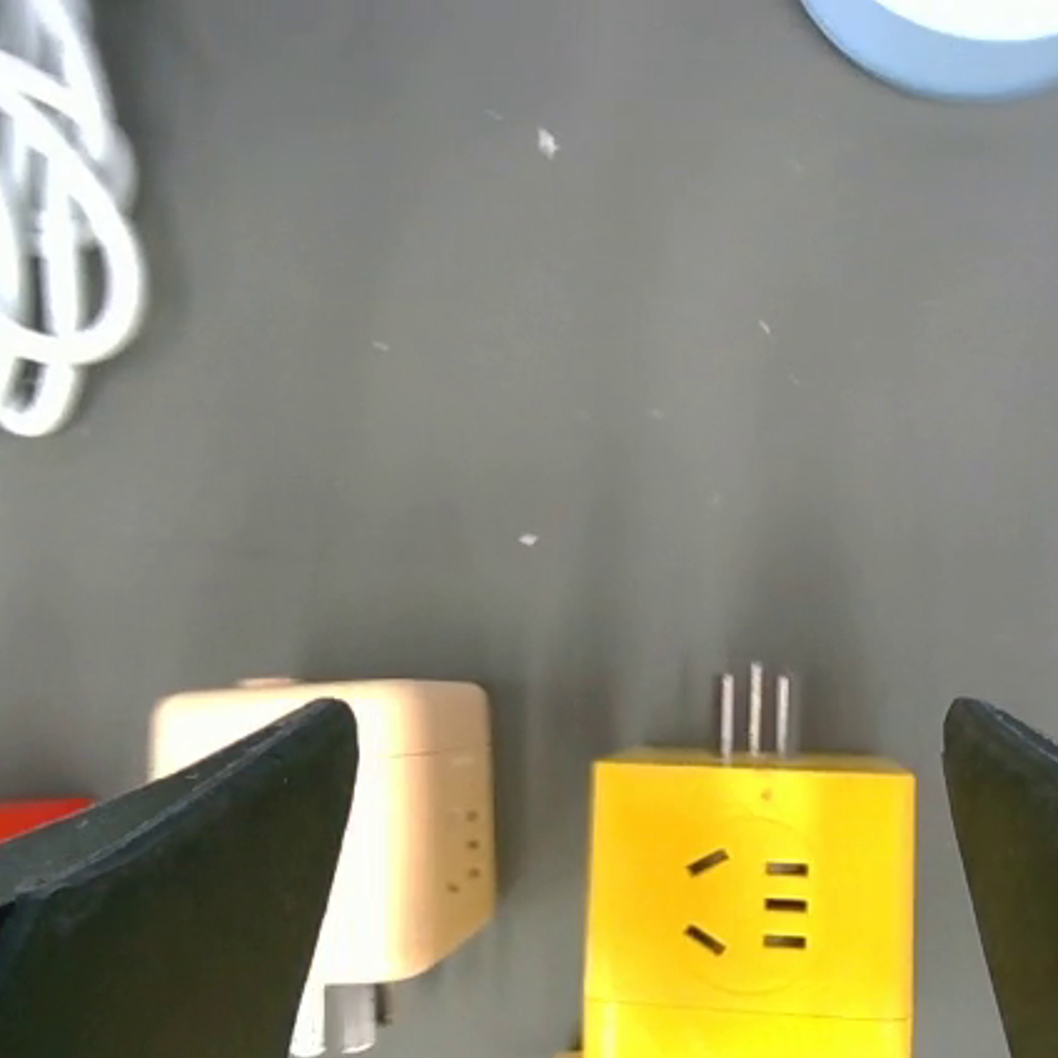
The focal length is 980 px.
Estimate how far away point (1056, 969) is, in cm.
10.8
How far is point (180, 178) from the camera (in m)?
0.27
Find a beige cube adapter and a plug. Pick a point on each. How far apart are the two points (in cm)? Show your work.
Beige cube adapter: at (415, 872), depth ≈ 19.1 cm
Plug: at (749, 926), depth ≈ 17.4 cm
Gap in the image plane ≈ 6.4 cm
Depth gap = 19.1 - 17.4 = 1.7 cm
Straight-line distance = √(gap in the image plane² + depth gap²) = √(6.4² + 1.7²) = 6.6 cm
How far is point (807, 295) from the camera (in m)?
0.25
